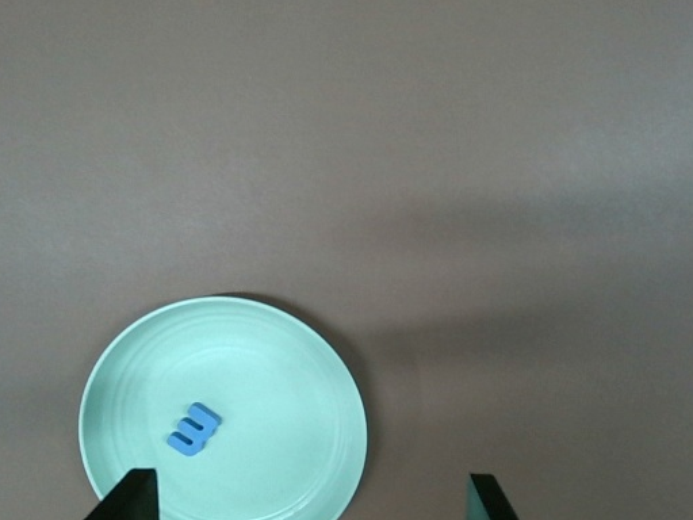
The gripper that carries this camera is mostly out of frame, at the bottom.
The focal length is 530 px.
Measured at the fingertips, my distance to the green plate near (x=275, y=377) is 21.9 centimetres.
